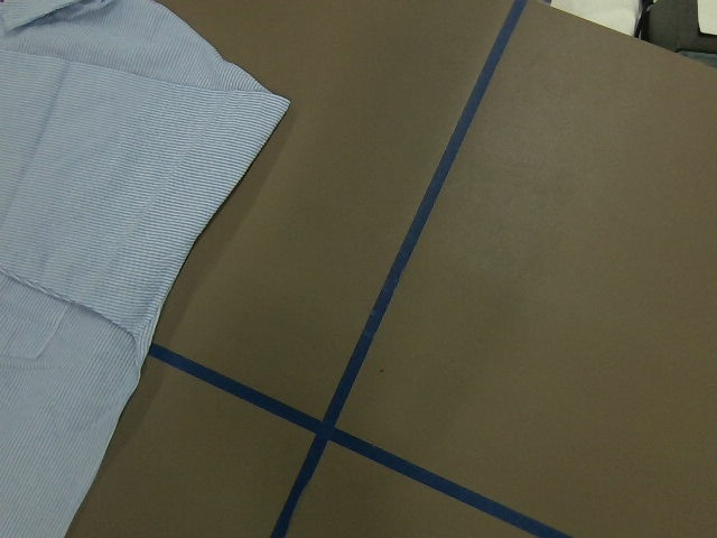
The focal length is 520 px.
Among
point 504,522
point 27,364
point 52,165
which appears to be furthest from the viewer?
point 52,165

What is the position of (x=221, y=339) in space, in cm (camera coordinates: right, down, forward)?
(-10.7, 5.5, 40.0)

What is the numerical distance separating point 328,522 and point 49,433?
21.7 centimetres

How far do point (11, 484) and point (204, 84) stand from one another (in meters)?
0.34

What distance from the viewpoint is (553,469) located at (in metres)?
0.38

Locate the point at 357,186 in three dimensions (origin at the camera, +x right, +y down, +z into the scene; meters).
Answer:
(-0.002, -0.066, 0.422)

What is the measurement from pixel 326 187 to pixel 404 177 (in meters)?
0.07

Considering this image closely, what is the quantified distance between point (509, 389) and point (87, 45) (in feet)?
1.49

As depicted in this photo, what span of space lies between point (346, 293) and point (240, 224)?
10.3 cm

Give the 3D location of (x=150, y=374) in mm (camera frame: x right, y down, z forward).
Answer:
(-160, 82, 396)

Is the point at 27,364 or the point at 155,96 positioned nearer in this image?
the point at 27,364

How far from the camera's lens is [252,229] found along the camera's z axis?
0.42m

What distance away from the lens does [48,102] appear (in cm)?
44.1

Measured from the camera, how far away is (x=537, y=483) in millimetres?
376

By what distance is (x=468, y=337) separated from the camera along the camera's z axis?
39.7 centimetres

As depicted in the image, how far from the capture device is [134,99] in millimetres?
440

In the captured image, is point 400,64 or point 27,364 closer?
point 27,364

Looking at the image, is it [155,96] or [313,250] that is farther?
[155,96]

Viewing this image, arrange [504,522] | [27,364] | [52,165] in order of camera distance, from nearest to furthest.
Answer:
[504,522] < [27,364] < [52,165]

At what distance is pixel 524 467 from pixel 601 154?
25.5 cm

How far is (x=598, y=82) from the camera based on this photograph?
43.6 centimetres

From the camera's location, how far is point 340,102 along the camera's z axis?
0.44 m

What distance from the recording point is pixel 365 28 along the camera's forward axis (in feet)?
1.48
